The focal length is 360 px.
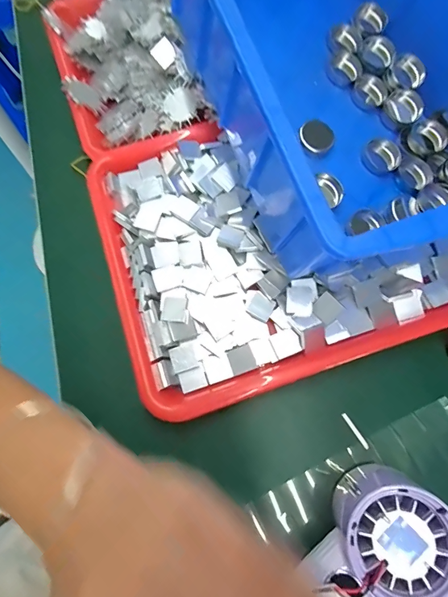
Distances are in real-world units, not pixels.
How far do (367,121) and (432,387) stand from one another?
231 millimetres

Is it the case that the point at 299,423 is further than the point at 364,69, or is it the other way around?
the point at 364,69

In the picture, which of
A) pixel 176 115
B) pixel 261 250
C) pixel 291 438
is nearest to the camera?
pixel 291 438

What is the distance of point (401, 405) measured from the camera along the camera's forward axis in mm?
276

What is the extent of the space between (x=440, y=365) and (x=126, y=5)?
45.2 centimetres

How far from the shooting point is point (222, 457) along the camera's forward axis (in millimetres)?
273

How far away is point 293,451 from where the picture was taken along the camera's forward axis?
0.887 ft

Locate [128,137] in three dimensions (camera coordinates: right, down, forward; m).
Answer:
(-0.095, -0.161, 0.356)

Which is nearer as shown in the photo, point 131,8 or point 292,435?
point 292,435

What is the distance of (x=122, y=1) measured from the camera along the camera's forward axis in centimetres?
36.7

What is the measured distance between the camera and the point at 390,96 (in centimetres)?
31.1

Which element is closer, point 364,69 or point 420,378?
point 420,378

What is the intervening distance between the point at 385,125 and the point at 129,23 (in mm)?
277

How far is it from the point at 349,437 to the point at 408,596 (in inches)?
3.78

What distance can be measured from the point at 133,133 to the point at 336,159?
0.20 meters

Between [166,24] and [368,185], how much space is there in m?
0.26

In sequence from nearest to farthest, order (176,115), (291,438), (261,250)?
1. (291,438)
2. (261,250)
3. (176,115)

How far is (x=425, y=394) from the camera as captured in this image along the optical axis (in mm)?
276

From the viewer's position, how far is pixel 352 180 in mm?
298

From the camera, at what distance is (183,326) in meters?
0.29

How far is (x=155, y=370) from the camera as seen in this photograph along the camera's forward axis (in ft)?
0.91

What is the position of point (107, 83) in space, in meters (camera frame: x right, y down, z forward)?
(-0.123, -0.227, 0.377)

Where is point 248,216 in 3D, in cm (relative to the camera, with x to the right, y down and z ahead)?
(2.2, -7.1, 31.1)
